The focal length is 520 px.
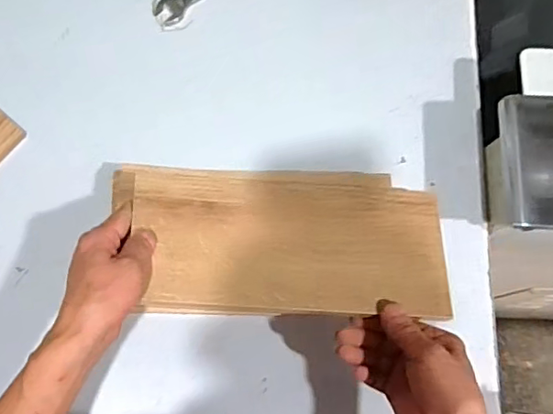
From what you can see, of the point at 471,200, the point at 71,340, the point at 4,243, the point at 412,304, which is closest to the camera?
the point at 71,340

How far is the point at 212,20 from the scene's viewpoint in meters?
0.689

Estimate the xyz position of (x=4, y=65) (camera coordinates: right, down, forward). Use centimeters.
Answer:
(-34.6, -18.0, 63.6)

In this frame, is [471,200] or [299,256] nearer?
[299,256]

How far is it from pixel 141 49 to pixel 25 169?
8.34 inches

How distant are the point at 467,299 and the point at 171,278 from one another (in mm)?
341

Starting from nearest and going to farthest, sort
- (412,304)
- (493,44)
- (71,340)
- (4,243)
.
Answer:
(71,340) → (412,304) → (4,243) → (493,44)

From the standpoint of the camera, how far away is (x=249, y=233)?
0.502 meters

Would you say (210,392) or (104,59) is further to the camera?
(104,59)

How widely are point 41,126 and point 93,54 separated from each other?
116 millimetres

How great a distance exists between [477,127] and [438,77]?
7.6 centimetres

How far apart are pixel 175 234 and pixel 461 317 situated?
33.9 centimetres

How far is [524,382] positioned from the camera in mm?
1490

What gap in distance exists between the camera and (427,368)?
44.8 cm

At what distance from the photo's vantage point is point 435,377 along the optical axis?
17.46 inches

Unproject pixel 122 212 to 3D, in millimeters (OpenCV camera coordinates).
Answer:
(-147, 5, 479)

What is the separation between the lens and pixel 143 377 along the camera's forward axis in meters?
0.532

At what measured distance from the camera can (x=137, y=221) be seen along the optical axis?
48.4 cm

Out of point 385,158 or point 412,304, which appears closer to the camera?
point 412,304

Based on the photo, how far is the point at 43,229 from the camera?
0.580m

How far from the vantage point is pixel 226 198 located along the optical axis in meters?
0.516

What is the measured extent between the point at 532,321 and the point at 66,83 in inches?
54.73

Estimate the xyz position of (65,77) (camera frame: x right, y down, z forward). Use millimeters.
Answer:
(-267, -162, 643)
